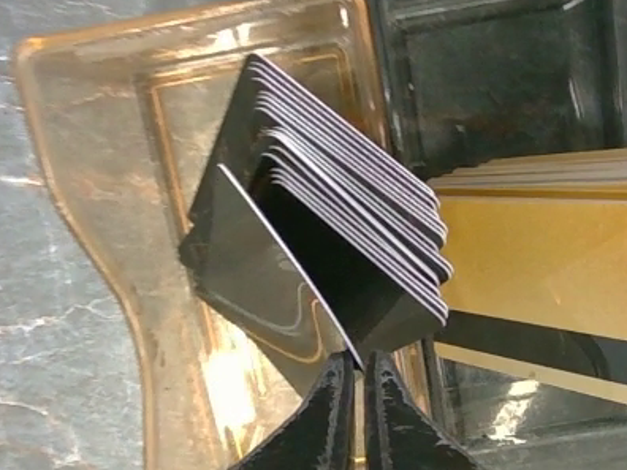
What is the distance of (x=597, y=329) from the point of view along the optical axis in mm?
165

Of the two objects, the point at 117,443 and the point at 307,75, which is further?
the point at 117,443

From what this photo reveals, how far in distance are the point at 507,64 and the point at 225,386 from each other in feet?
0.472

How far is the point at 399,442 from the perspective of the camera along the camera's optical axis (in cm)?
9.1

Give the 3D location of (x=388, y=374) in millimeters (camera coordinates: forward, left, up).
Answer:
(124, -14, -26)

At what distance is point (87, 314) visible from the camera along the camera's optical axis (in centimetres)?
24.1

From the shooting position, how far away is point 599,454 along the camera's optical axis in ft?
0.771

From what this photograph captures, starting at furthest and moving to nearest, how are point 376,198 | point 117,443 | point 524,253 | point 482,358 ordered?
1. point 117,443
2. point 482,358
3. point 524,253
4. point 376,198

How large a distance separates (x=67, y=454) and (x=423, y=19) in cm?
19.6

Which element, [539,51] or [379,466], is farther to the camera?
[539,51]

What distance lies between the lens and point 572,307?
169mm

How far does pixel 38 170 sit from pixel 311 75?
0.094m

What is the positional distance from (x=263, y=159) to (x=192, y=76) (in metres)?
0.077

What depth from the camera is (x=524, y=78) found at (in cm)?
21.3

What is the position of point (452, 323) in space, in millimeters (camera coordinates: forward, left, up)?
(202, -42, -27)

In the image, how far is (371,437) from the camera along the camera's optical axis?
0.096 m

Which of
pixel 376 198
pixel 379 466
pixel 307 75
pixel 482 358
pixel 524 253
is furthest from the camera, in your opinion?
pixel 307 75

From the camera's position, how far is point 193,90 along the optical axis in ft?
0.729

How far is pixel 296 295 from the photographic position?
0.155m

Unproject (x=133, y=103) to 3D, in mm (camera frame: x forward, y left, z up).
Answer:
(225, 56, 41)

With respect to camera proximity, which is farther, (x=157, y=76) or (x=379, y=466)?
(x=157, y=76)

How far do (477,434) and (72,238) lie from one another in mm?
155

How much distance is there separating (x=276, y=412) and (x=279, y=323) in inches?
3.50
